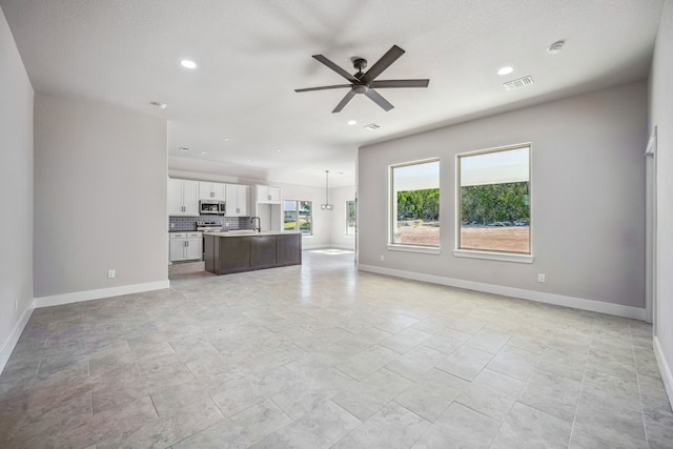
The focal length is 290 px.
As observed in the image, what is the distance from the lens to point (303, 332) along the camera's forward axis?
309cm

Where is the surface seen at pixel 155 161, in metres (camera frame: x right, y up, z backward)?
(-3.08, 1.07, -4.90)

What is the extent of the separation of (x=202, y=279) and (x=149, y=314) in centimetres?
221

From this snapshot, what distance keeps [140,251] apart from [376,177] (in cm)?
481

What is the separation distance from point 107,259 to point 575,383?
19.2 ft

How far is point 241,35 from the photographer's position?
2.74m

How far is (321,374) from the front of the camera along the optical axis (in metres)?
2.25

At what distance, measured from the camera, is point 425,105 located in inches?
173

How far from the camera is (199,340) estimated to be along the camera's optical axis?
291 centimetres

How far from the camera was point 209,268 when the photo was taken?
265 inches

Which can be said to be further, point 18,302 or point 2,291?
point 18,302

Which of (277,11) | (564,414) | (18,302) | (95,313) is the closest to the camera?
(564,414)

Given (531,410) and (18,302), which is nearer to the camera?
(531,410)

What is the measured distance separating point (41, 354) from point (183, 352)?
1244 mm

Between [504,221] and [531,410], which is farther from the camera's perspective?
[504,221]

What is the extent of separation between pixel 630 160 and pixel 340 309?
414cm

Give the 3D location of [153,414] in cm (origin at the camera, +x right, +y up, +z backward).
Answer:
(-114, -118, -179)

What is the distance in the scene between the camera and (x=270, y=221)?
10492 millimetres

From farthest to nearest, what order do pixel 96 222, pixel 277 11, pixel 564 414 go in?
1. pixel 96 222
2. pixel 277 11
3. pixel 564 414

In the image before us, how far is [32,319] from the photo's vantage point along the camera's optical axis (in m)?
3.47

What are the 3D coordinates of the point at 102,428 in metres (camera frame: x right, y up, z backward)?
(-1.35, -1.18, -1.66)

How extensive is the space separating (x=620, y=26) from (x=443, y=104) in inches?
78.4

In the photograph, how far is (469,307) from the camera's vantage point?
3982 mm
